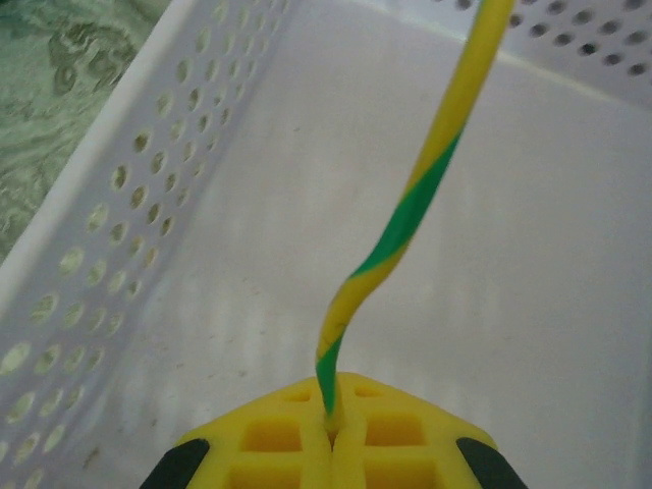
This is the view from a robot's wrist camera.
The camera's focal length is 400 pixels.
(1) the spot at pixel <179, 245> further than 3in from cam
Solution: Yes
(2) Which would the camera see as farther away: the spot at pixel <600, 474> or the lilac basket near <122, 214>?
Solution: The spot at pixel <600, 474>
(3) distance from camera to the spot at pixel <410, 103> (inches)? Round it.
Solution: 9in
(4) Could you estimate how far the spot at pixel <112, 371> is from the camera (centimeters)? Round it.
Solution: 16cm
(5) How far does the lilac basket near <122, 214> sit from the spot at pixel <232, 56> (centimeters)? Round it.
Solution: 8cm
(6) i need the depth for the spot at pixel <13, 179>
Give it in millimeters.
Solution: 188mm
